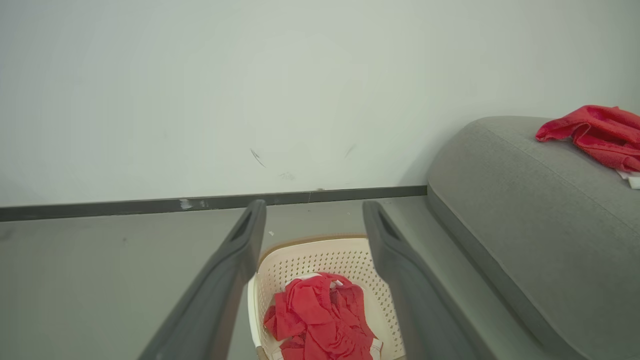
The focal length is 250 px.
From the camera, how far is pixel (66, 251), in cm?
Around 53.0 cm
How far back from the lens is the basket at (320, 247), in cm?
Around 48.5 cm
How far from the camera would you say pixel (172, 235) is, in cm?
Around 60.8 cm
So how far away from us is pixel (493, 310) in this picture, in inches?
Around 22.2 in
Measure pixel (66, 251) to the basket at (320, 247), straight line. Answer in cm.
Around 58.0 cm
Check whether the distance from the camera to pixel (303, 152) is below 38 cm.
Nope
